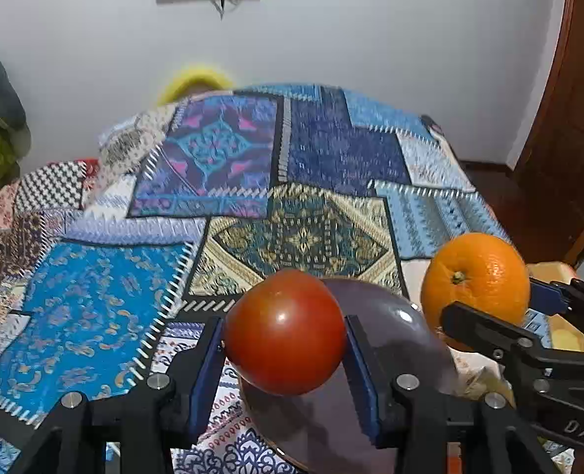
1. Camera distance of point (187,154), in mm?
~435 mm
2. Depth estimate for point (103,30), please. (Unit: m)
~0.828 m
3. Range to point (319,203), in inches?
~14.9 in
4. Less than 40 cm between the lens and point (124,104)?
no
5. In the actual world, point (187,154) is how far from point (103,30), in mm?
~999 mm
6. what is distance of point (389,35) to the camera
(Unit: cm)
~112.4 cm
